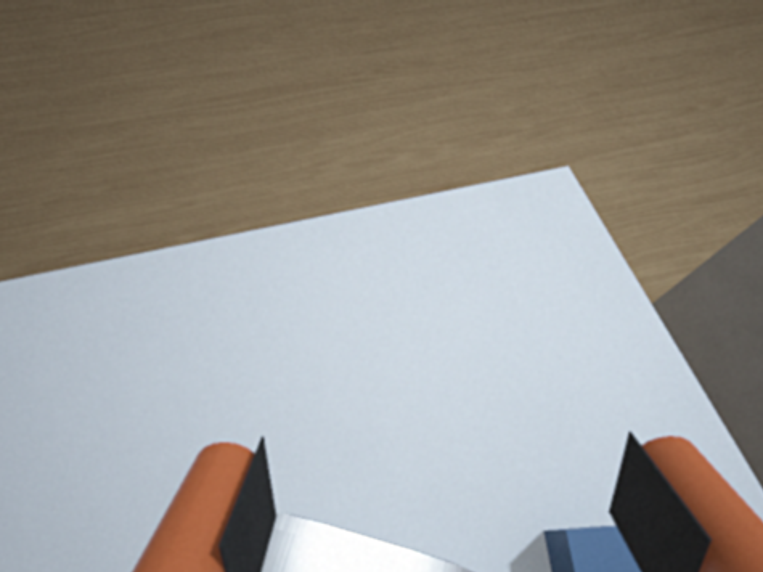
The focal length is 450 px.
Prompt: up or down in the cam view to aim at the block
Response: Down

Prompt: Which one is closer to the fingertips here, point (758, 490) or point (180, 468)?
Response: Point (180, 468)

Prompt: Relative to the gripper's current aim, how far over and up or down is point (587, 566) (mm)?
Response: Right 60 millimeters, then down 82 millimeters

Prompt: Q: lateral offset of the block from the end effector's fingertips. Report lengths in mm.
Response: Right 62 millimeters

